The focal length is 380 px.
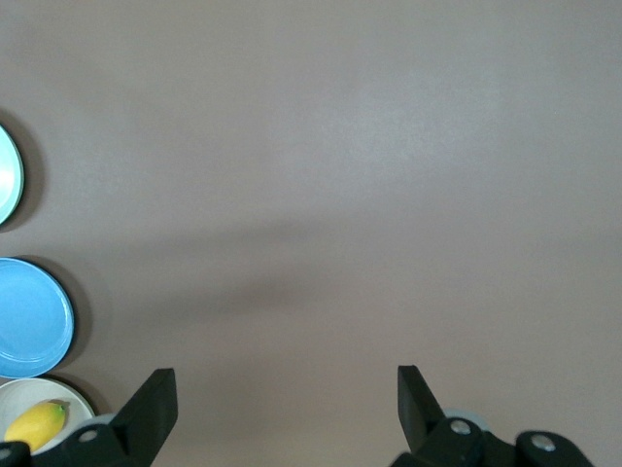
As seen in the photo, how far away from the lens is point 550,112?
52.1cm

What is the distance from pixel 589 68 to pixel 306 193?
1.390 feet

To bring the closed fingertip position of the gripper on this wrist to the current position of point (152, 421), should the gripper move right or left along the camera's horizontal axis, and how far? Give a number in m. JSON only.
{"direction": "left", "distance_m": 0.043}

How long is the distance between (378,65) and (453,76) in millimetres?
105

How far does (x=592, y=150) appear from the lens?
0.525 m

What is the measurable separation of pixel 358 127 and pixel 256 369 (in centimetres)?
40.3

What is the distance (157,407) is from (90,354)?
1.919ft

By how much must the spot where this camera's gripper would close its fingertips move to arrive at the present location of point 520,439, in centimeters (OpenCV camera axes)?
(6.6, -0.6, -6.5)

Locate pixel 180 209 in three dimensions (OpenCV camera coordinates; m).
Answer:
(-0.201, -0.038, 0.567)

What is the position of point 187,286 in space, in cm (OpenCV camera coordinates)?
(-19.7, 8.0, 58.4)

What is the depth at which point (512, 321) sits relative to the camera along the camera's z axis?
0.568 m

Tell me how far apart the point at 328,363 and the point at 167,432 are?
475 mm

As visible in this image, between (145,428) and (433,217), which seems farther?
(433,217)

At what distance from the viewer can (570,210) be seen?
0.540 metres

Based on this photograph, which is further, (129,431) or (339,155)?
(339,155)

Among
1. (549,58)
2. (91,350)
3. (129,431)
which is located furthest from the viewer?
(91,350)

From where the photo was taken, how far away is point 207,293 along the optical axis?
0.584 metres

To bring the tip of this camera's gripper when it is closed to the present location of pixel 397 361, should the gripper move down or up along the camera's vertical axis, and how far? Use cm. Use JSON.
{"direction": "down", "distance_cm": 13.8}

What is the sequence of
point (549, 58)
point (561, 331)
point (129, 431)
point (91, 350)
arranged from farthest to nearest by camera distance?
point (91, 350) > point (561, 331) > point (549, 58) > point (129, 431)

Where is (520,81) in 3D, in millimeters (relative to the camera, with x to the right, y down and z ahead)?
(287, -213, 516)

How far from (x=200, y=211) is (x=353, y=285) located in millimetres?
256

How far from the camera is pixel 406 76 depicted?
523 mm

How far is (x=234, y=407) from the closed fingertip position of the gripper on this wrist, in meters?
0.513

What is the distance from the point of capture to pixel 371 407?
1.967 ft

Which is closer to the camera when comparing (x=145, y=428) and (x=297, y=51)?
(x=145, y=428)

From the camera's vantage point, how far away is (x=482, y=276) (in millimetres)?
560

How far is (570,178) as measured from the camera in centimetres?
53.3
